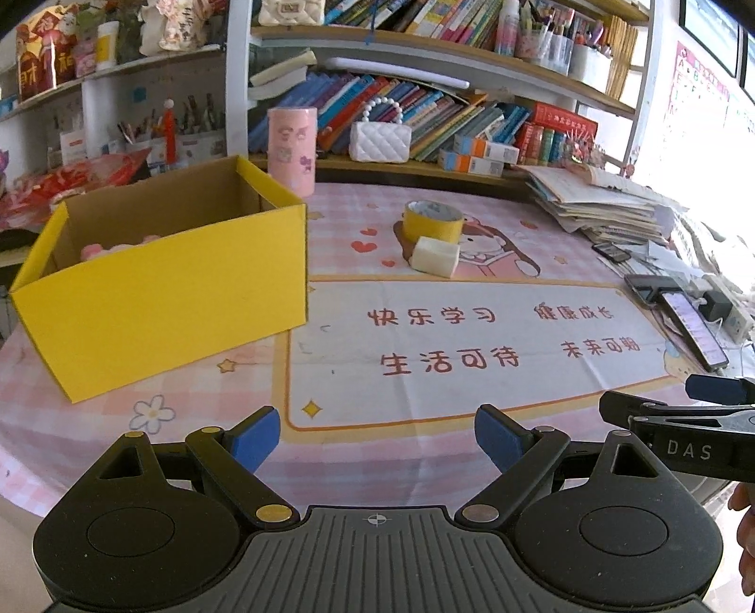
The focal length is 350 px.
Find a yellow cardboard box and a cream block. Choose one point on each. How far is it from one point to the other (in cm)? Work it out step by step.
Yellow cardboard box: at (161, 302), depth: about 21.7 cm
Cream block: at (434, 256), depth: about 40.2 cm
Difference in the image plane: about 23.0 cm
Depth difference = 40.2 - 21.7 = 18.5 cm
Straight-line distance = sqrt(difference in the image plane^2 + depth difference^2) = sqrt(23.0^2 + 18.5^2) = 29.5 cm
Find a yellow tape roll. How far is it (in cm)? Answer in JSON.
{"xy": [433, 220], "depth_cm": 44.7}
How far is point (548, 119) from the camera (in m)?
0.696
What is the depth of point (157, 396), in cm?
23.4
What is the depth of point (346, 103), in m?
0.627
